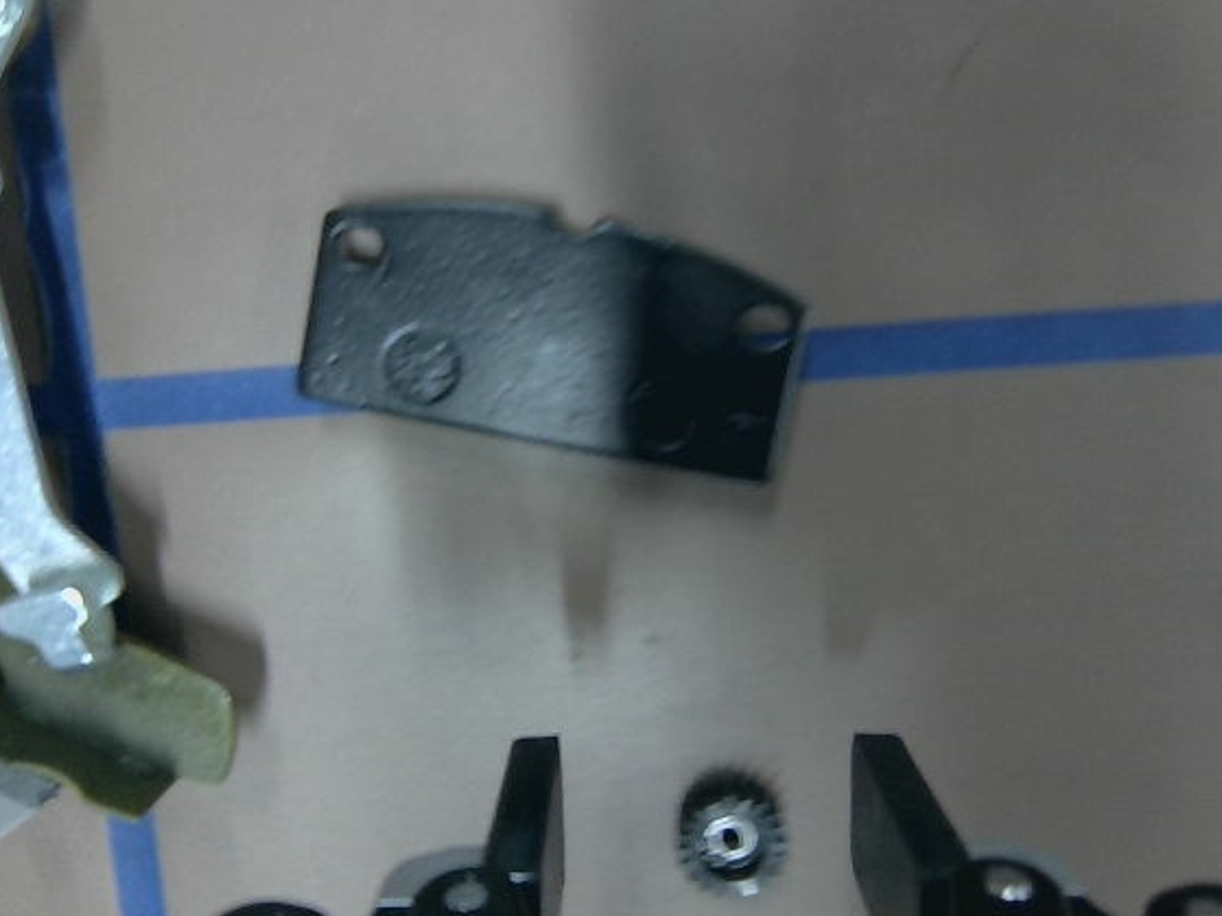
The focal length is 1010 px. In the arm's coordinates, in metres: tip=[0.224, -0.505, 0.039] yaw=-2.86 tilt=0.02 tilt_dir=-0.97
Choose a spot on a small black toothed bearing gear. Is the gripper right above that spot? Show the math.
Small black toothed bearing gear: at (731, 814)
Going straight down, the gripper lands at: (692, 697)
Error right in the image ≈ 0.007 m
Error up in the image ≈ -0.025 m
Image right, in the arm's axes = (cos(yaw), sin(yaw)) = (cos(-2.86), sin(-2.86)) = (-0.961, -0.278)
Image up, in the arm's axes = (-sin(yaw), cos(yaw)) = (0.278, -0.961)
Move = error right × image right + error up × image up = 0.007 × (-0.961, -0.278) + (-0.025) × (0.278, -0.961) = (-0.014, 0.022) m
Goal = tip + move = (0.224, -0.505) + (-0.014, 0.022) = (0.210, -0.483) m
Length of the move = √((-0.014)² + 0.022²) = 0.026 m
Lined up (within 0.02 m)? 0.026 ≥ 0.02, so no
